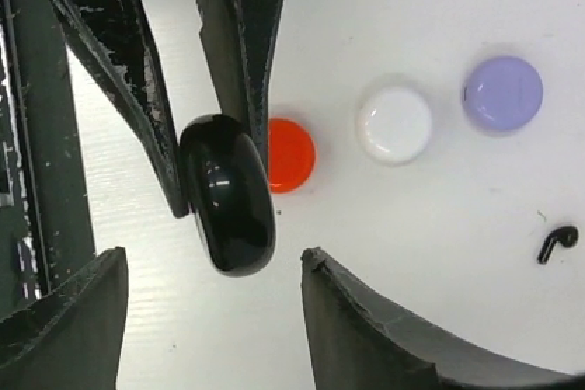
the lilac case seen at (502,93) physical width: 4.9cm
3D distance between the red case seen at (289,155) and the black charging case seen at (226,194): 21.0cm
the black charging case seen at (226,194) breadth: 2.4cm
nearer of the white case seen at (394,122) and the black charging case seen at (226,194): The black charging case
